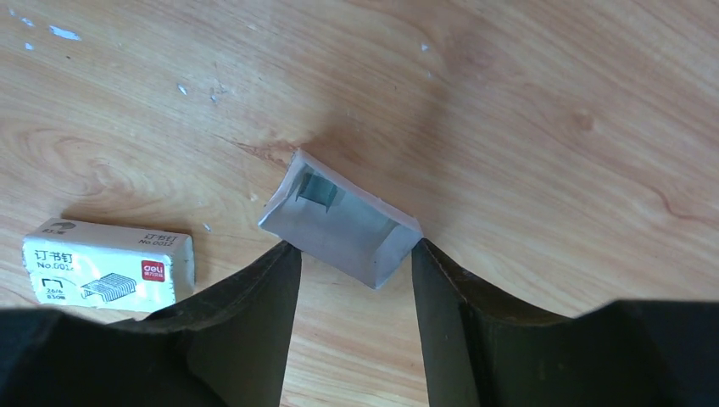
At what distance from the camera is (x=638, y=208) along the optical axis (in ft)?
0.477

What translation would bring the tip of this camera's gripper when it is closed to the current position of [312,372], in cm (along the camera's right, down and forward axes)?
(-1.6, 7.0, 3.7)

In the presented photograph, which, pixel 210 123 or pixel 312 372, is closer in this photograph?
pixel 210 123

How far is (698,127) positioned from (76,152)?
22.7cm

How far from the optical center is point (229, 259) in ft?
0.507

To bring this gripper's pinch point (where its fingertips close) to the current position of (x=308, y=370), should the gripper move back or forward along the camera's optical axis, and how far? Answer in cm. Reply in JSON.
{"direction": "forward", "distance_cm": 3.6}

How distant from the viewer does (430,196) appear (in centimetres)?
14.2

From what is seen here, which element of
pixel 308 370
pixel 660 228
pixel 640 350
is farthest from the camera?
pixel 308 370

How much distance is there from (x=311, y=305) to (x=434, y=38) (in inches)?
4.74

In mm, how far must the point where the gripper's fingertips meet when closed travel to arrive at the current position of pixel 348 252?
10

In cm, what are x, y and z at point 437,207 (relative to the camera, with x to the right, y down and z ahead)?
(3.3, 0.2, 14.4)

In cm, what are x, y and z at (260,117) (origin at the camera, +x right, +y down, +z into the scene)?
(-3.3, -3.0, 12.8)

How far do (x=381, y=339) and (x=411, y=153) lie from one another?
95 millimetres

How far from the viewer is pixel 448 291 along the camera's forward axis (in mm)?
87

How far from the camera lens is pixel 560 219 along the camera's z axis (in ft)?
0.483

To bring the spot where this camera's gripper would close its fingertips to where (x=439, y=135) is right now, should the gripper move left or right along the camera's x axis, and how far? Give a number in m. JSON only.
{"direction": "right", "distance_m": 0.036}

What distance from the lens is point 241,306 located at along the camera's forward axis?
79 millimetres

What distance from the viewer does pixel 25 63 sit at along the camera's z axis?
0.391 feet

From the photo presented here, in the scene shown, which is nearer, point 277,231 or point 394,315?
point 277,231

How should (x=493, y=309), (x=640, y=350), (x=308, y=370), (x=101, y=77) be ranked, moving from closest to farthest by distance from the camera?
1. (x=640, y=350)
2. (x=493, y=309)
3. (x=101, y=77)
4. (x=308, y=370)

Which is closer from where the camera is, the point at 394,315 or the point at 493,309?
the point at 493,309

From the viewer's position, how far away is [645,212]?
146mm

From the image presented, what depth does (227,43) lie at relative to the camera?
0.117 m

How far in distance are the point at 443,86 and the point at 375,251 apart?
6.5cm

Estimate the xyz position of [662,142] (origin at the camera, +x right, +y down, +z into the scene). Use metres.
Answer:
(0.113, -0.022, 0.133)

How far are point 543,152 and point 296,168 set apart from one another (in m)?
0.091

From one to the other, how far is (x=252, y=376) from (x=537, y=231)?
0.401 feet
